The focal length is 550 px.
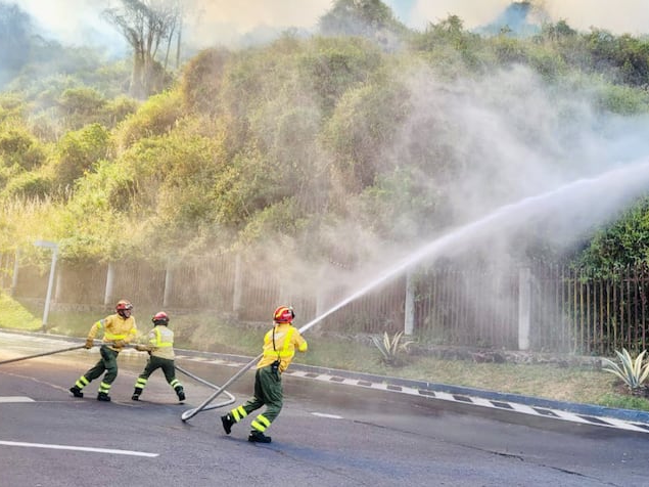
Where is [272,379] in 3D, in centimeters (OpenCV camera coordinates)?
(-58, 151, 610)

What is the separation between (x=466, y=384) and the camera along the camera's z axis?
40.1 feet

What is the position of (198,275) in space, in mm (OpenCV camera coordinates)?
(-4950, 1269, 21558)

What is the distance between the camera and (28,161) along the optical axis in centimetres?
4351

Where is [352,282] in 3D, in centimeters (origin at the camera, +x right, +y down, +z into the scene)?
(86, 123, 1707)

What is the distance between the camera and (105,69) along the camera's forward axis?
6560cm

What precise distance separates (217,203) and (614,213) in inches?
593

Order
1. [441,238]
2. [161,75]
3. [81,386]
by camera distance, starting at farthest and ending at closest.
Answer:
[161,75] → [441,238] → [81,386]

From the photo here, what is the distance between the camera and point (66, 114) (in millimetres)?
50108

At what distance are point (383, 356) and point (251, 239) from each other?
299 inches

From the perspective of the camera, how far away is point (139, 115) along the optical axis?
36.1m

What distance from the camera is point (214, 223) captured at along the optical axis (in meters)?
22.1

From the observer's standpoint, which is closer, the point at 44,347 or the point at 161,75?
the point at 44,347

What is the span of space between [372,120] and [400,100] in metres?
1.13

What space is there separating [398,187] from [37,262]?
20.8 m

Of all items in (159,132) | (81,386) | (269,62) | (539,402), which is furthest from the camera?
(159,132)

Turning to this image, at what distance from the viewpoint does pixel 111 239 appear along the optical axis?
81.6ft

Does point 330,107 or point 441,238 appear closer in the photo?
point 441,238

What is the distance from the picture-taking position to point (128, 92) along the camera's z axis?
194 feet

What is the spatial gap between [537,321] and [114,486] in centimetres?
1142

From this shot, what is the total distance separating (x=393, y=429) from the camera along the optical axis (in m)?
7.31

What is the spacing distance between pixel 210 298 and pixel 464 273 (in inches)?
409

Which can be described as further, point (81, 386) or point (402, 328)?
point (402, 328)
